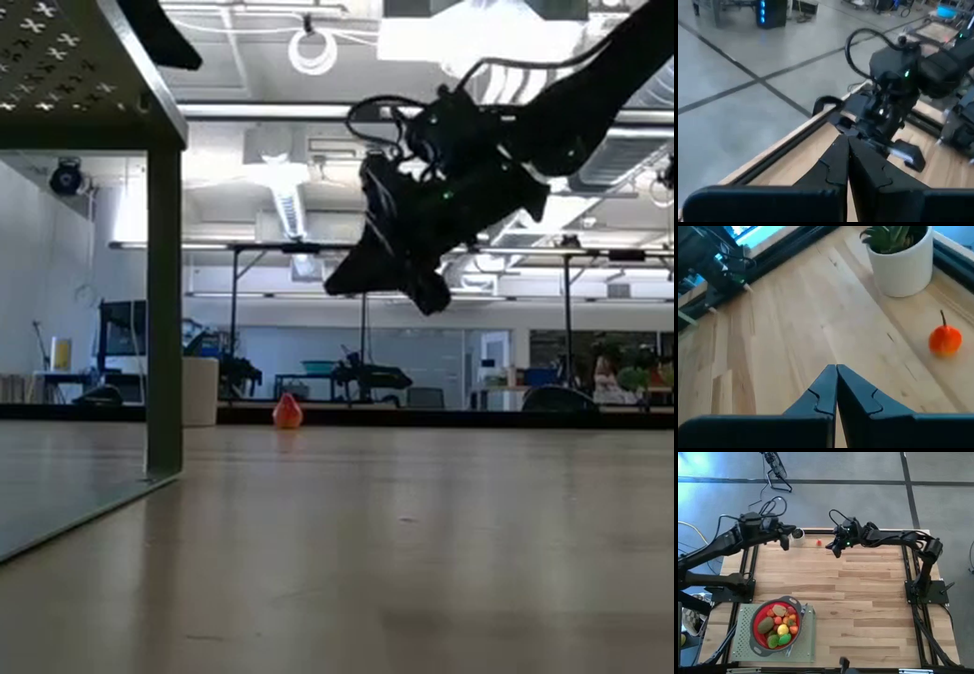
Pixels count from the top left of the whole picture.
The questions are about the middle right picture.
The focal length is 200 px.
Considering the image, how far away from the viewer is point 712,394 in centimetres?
33.5

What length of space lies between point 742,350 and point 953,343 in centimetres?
32.5

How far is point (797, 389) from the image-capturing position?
27.1 centimetres

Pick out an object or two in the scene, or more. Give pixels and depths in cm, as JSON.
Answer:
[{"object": "small red-orange fruit", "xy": [944, 340], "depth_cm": 20.3}, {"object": "white pot", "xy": [902, 263], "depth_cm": 23.2}]

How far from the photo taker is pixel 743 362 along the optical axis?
1.129 ft

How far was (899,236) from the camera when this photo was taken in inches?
9.28

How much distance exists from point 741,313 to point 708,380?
15.2 cm

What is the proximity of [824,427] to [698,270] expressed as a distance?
0.498 meters

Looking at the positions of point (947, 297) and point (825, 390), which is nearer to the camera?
point (825, 390)

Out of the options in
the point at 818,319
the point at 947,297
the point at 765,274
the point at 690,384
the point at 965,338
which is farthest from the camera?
the point at 765,274

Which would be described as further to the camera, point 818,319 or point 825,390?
point 818,319

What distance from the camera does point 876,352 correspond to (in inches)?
9.94

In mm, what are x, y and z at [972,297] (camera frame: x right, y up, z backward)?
(172, 46, -239)

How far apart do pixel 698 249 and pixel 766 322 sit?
0.207m

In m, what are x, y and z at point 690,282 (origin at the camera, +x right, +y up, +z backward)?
(-0.500, 0.201, -0.712)

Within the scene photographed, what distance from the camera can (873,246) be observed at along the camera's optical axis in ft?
0.819

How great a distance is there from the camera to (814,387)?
0.075 m

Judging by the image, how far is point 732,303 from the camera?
47.2 cm
